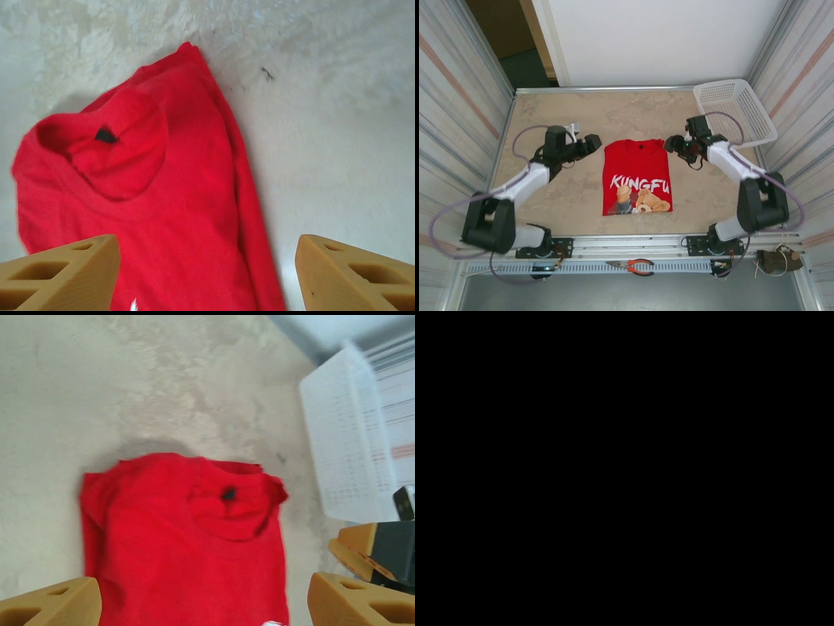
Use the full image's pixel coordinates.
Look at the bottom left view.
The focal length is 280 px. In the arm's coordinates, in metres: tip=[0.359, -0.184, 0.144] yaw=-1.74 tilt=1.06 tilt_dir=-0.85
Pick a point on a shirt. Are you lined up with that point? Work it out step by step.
Shirt: at (188, 544)
Where the gripper would land if lowered vertically: (51, 575)
Error right in the picture ≈ 0.111 m
Error up in the picture ≈ 0.026 m
Picture right, in the arm's axes = (cos(yaw), sin(yaw)) = (cos(-1.74), sin(-1.74)) = (-0.168, -0.986)
Picture up, in the arm's axes = (-sin(yaw), cos(yaw)) = (0.986, -0.168)
Move = error right × picture right + error up × picture up = 0.111 × (-0.168, -0.986) + 0.026 × (0.986, -0.168) = (0.007, -0.114) m
Goal = tip + move = (0.359, -0.184) + (0.007, -0.114) = (0.366, -0.298) m
Distance to move = √(0.007² + (-0.114)²) = 0.114 m
Lined up (within 0.02 m)? 0.114 ≥ 0.02, so no
